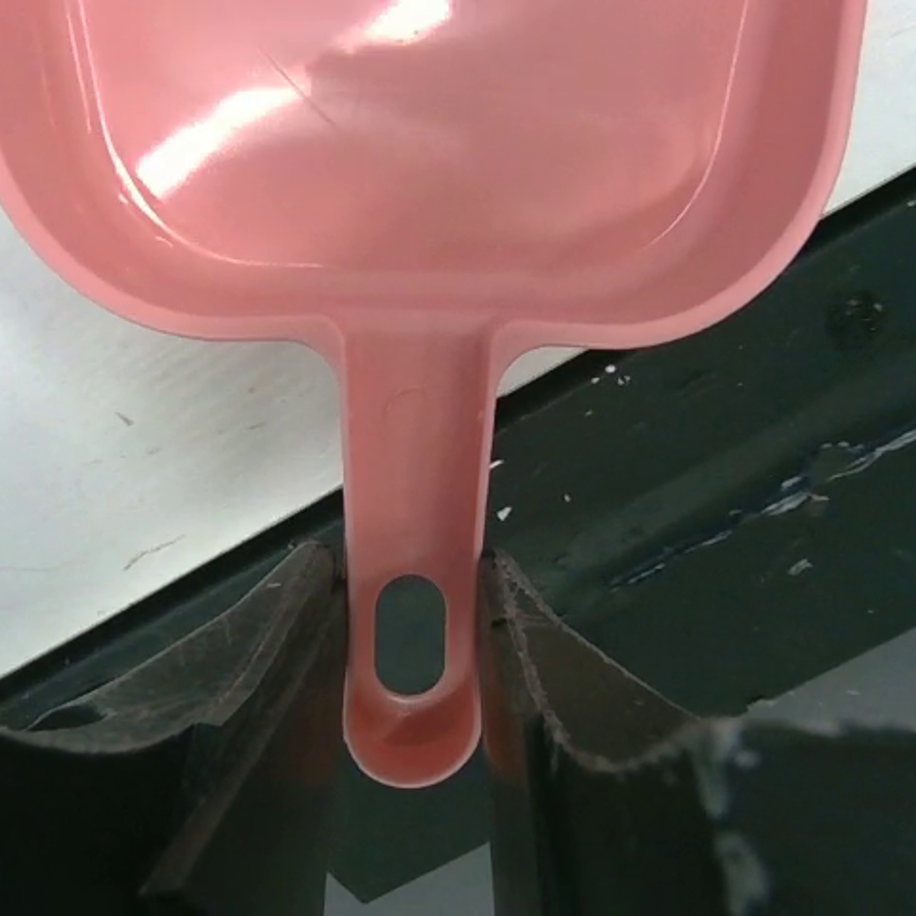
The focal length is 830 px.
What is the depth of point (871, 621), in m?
0.250
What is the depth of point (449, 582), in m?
0.141
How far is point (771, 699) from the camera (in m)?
0.260
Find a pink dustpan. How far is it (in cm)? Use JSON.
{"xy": [426, 186], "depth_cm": 15.8}
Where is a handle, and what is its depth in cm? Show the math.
Position in the image: (415, 373)
Edge pixels: (420, 331), (425, 785)
Size in pixels = sqrt((425 - 420)^2 + (785 - 331)^2) = 454 px
Actual size ≈ 7.8 cm
Depth = focal length * actual size / size in pixels = 830 * 7.8 / 454 = 14.3 cm
